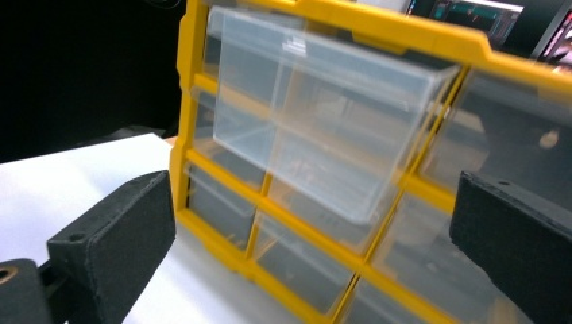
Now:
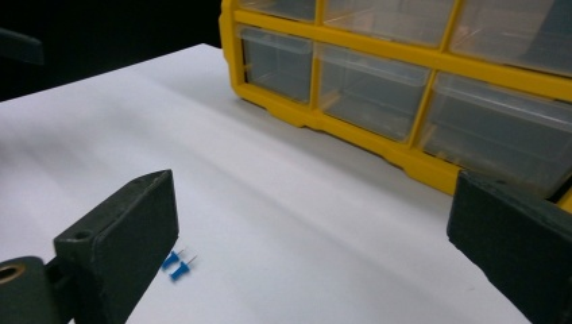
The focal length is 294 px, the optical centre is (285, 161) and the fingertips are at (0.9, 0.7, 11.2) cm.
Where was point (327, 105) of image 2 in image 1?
[261, 254]
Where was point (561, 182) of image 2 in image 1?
out of view
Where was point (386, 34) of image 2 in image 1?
[320, 229]
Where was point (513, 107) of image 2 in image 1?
out of view
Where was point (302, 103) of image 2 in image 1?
[239, 245]
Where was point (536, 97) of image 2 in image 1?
out of view
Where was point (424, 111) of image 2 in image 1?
[345, 303]
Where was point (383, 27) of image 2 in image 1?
[319, 222]
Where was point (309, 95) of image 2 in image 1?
[246, 244]
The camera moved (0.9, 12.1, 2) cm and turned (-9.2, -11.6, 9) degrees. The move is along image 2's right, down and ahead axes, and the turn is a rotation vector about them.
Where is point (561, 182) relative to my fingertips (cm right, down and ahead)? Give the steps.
Match in image 1: out of view, so can't triangulate
Depth by eye ≈ 22.0 cm
Right of the camera ≈ 20.9 cm
Down from the camera ≈ 1.6 cm
From the fingertips = (right, down, depth) - fingertips = (20.9, 1.6, 22.0) - (0.9, 0.7, 11.2) = (20.0, 0.9, 10.8) cm
Between the fingers? no
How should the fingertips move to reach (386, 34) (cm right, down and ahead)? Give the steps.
Match in image 1: (320, 229)
Lens distortion: small
Without the rotation = (320, 229) rotated by (9.2, 11.6, -9) degrees = (388, 172)
Shift in y = 172 - 34 = 138 px
Pixels from centre = 172 - 161 = 11 px
Depth = (focal length * move down - pixels from centre * move ahead) / shift = (294 * 12.1 - 11 * 2) / 138 = (3557.4 - 22) / 138 = 3535.4 / 138 = 25.6 cm
Right of the camera = (x - centre x) * depth / focal length = (386 - 285) * 25.6 / 294 = 8.8 cm
Down from the camera = (y - centre y) * depth / focal length = (34 - 161) * 25.6 / 294 = -11.1 cm
From the fingertips = (right, down, depth) - fingertips = (8.8, -11.1, 25.6) - (0.9, 0.7, 11.2) = (7.9, -11.8, 14.4) cm
Between the fingers? no
